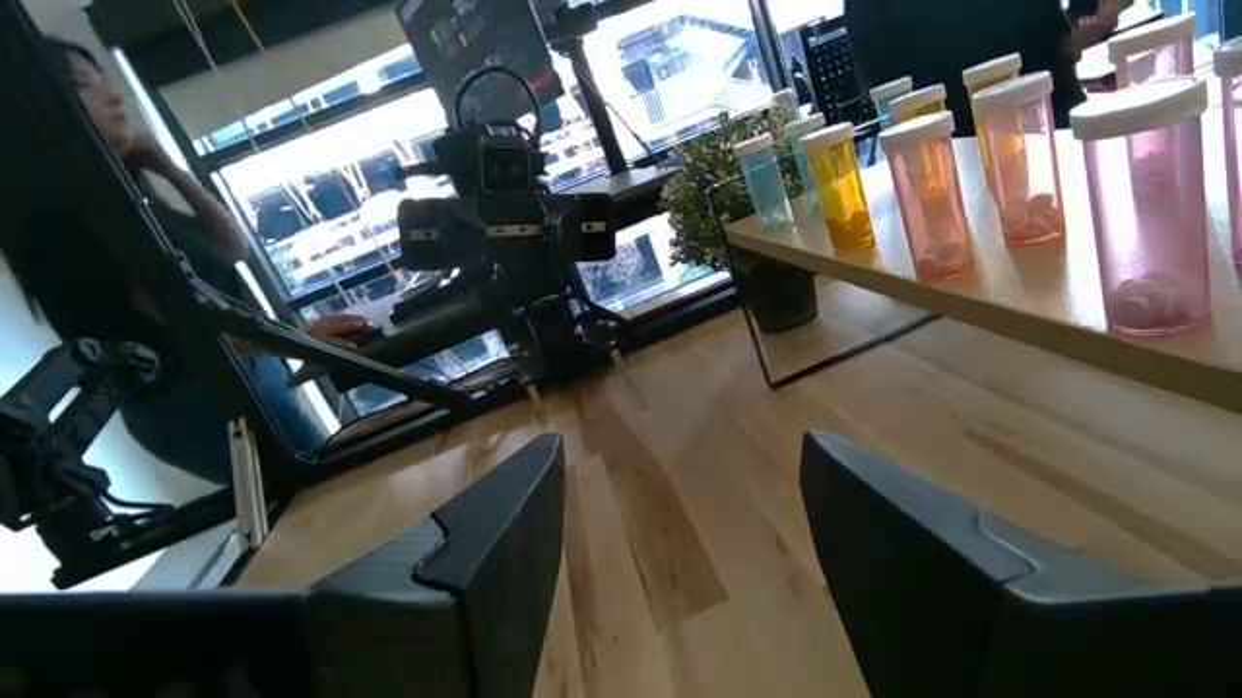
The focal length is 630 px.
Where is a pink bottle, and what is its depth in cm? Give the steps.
Location: (1136, 125)
Edges: (1138, 88), (1143, 335)
Span in the image = sqrt((1143 - 1138)^2 + (335 - 88)^2) = 247 px
Actual span: about 6.6 cm
Distance from the camera = focal length * actual span / span in the image = 630 * 6.6 / 247 = 16.8 cm
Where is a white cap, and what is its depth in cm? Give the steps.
Location: (924, 128)
Edges: (882, 141), (953, 121)
Span in the image = sqrt((953 - 882)^2 + (141 - 121)^2) = 74 px
Actual span: about 2.7 cm
Distance from the camera = focal length * actual span / span in the image = 630 * 2.7 / 74 = 23.0 cm
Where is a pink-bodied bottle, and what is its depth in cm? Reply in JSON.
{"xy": [1153, 49], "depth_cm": 23.7}
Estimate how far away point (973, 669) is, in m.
0.063
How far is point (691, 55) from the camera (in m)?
3.537
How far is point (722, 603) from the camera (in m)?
0.335
